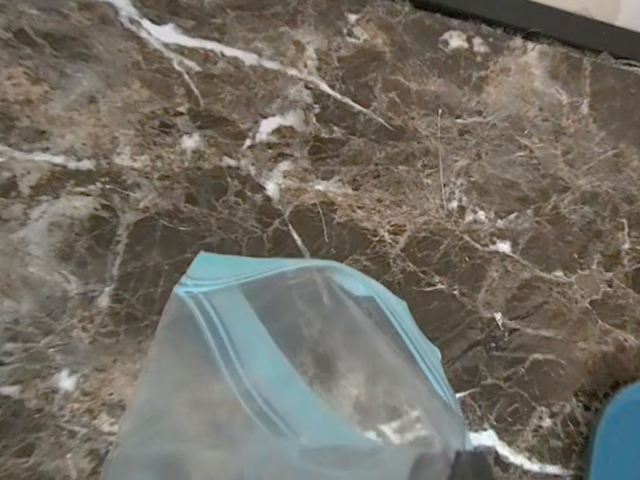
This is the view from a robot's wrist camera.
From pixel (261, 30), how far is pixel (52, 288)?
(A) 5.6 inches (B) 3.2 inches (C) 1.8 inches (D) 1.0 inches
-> (A)
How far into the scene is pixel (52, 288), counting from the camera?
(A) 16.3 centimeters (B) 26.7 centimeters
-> (B)
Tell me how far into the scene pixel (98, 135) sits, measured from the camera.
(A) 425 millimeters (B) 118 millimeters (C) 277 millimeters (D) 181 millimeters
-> (C)
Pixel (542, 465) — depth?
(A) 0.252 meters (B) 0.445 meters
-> (A)
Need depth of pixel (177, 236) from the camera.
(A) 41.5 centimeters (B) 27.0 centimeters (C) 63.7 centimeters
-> (B)
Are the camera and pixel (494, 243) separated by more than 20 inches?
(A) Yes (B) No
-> (B)
